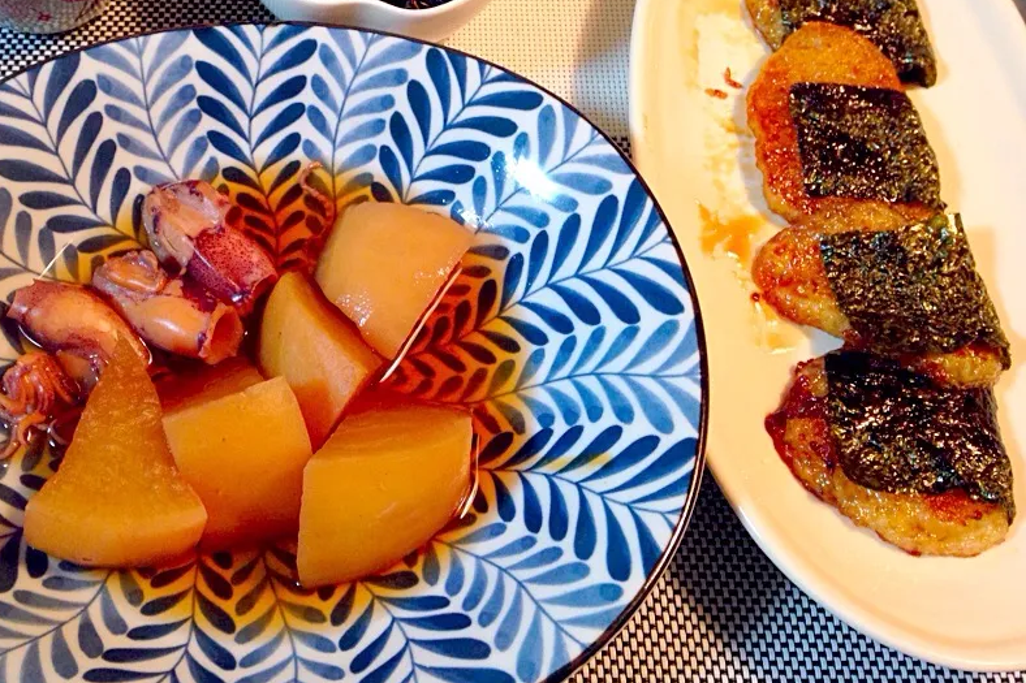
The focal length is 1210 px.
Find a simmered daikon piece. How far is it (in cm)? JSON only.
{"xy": [117, 480], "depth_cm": 26.2}
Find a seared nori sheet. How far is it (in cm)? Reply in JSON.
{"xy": [914, 431], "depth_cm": 29.7}
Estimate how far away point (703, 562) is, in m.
0.29
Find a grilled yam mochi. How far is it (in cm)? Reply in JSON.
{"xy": [899, 452], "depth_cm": 29.5}
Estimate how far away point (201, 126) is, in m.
0.30
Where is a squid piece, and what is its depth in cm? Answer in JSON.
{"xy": [169, 308], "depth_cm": 28.9}
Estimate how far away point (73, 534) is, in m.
0.25
